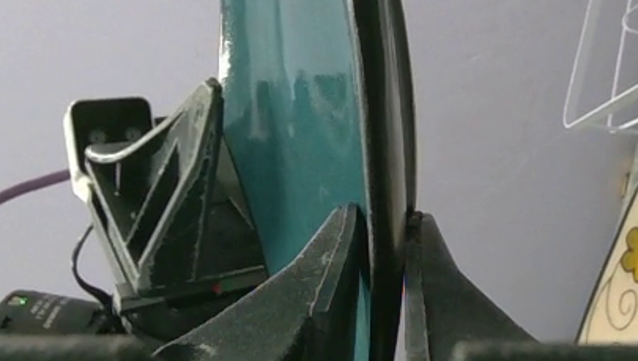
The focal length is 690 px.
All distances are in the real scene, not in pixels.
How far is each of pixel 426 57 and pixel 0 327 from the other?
0.493 meters

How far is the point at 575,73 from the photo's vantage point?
650 millimetres

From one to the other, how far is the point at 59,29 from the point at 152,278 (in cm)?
52.1

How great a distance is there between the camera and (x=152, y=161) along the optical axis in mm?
302

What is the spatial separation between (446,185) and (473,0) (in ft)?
0.662

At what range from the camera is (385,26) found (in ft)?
0.356

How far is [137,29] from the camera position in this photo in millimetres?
721

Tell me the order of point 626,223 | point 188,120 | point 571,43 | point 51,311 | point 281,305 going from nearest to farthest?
point 281,305
point 188,120
point 51,311
point 626,223
point 571,43

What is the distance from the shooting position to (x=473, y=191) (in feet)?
2.347

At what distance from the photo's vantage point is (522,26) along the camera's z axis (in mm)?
715

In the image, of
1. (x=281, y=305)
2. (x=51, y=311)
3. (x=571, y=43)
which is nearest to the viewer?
(x=281, y=305)

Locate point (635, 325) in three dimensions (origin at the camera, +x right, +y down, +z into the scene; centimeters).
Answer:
(23.8, 10.9, 49.3)

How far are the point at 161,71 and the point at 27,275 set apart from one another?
0.238 m

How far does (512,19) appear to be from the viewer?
0.716 m

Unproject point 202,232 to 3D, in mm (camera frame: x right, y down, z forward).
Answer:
(-43, 19, 272)

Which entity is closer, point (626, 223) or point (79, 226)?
point (626, 223)

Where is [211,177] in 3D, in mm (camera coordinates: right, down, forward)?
(-38, -2, 260)

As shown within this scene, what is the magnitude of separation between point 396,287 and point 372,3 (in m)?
0.048

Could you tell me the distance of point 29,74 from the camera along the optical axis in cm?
72.3

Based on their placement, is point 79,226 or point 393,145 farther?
point 79,226

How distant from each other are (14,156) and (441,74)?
440 mm

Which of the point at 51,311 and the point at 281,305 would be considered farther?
the point at 51,311

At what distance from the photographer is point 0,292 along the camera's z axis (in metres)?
0.720
